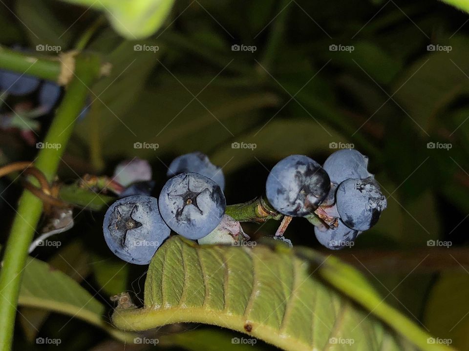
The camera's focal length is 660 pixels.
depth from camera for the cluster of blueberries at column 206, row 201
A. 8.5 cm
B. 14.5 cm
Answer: B
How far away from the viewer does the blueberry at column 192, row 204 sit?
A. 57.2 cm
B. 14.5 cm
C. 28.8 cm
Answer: B
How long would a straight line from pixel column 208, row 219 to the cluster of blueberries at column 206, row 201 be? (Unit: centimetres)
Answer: 0.4 cm.
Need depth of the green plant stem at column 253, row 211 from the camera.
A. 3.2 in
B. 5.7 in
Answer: B
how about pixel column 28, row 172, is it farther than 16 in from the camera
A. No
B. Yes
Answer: A
